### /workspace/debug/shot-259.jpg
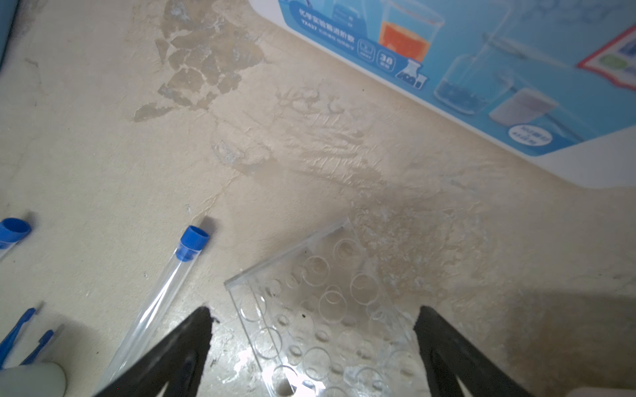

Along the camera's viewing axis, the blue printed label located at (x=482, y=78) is 0.106m out.
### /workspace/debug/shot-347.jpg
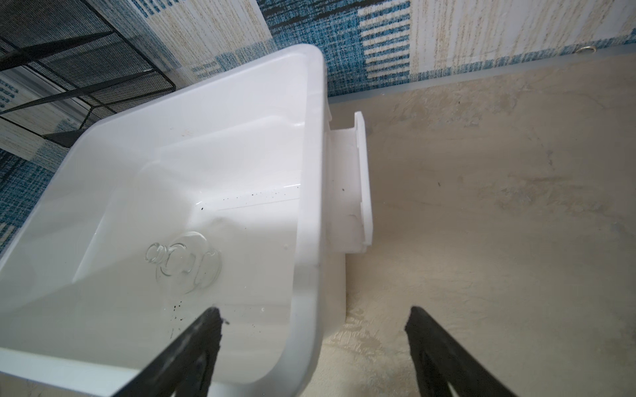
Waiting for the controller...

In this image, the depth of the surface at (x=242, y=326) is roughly 0.285m.
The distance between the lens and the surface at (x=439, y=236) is 0.250m.
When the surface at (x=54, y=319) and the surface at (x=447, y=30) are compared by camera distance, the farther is the surface at (x=447, y=30).
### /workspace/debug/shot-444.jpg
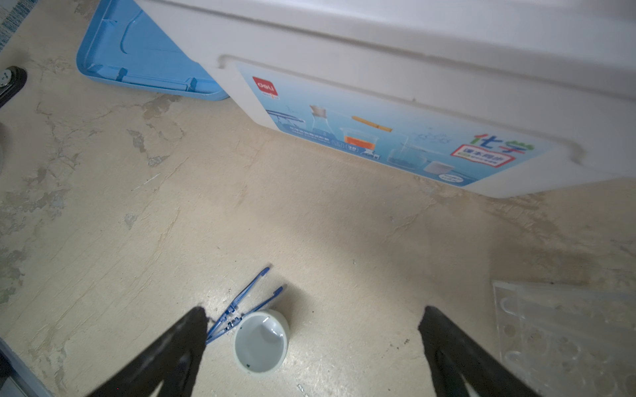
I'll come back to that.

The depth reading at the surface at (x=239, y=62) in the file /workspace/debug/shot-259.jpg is 0.181m.
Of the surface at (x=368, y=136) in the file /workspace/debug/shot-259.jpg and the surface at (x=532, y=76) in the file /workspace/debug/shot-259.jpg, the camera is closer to the surface at (x=532, y=76) in the file /workspace/debug/shot-259.jpg.
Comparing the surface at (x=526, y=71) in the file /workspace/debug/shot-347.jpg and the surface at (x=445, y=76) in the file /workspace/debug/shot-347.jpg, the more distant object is the surface at (x=445, y=76) in the file /workspace/debug/shot-347.jpg.
